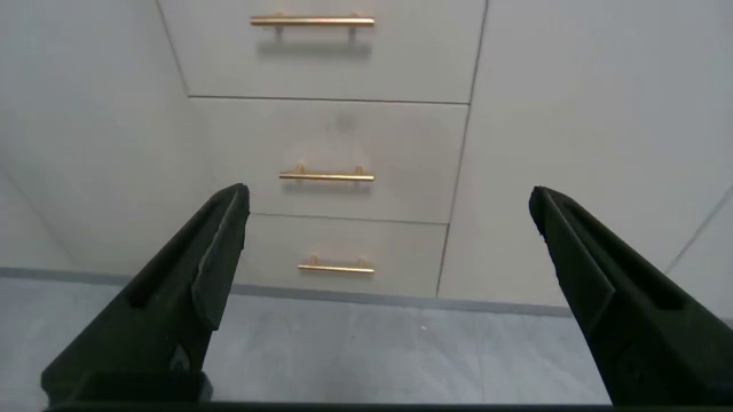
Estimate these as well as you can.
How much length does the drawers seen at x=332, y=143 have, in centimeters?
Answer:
39.9
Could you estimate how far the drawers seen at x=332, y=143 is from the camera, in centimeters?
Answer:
58.1
